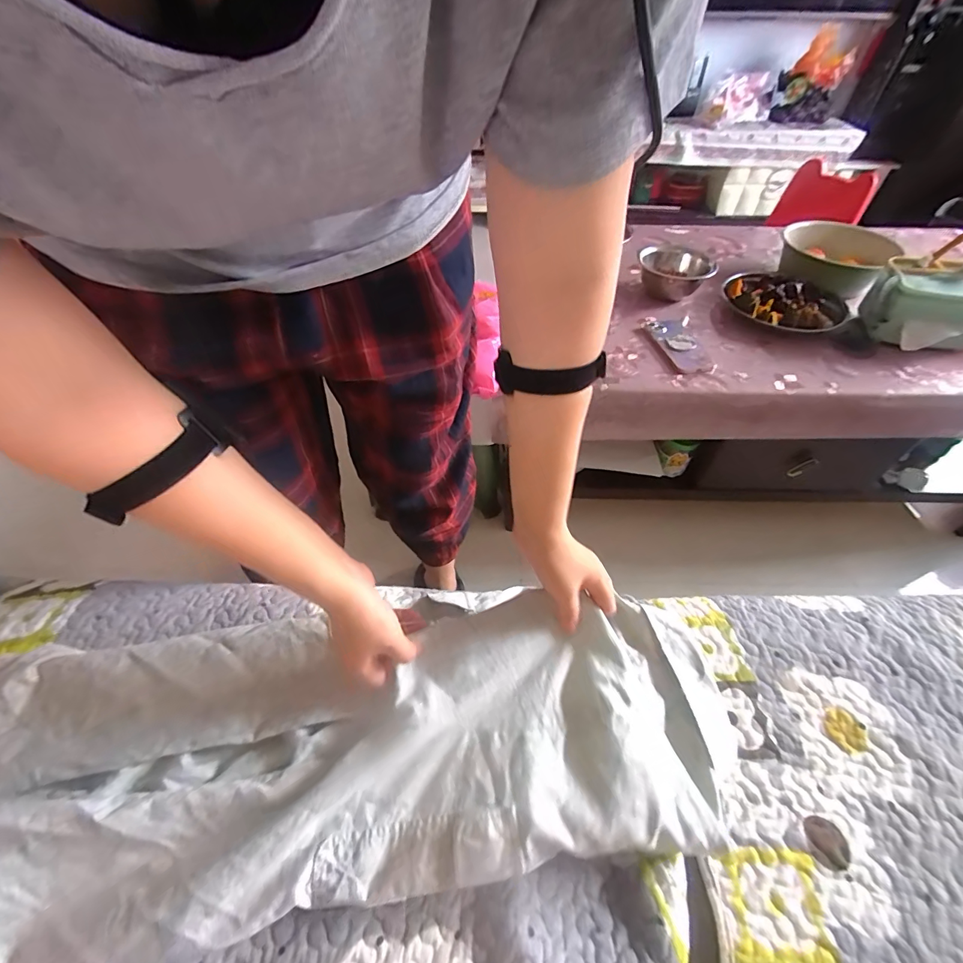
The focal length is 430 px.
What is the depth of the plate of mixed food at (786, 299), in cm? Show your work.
Edge pixels: (723, 284), (844, 322)
Physical size across the line of sight ~ 27.9 cm
Size in the image = sqrt((844 - 723)**2 + (322 - 284)**2) = 127 px
Depth = focal length * physical size / size in the image = 430 * 27.9 / 127 = 94.5 cm
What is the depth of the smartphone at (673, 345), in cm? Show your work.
Edge pixels: (644, 321), (711, 370)
Physical size across the line of sight ~ 16.7 cm
Size in the image = sqrt((711 - 644)**2 + (370 - 321)**2) = 83 px
Depth = focal length * physical size / size in the image = 430 * 16.7 / 83 = 86.5 cm
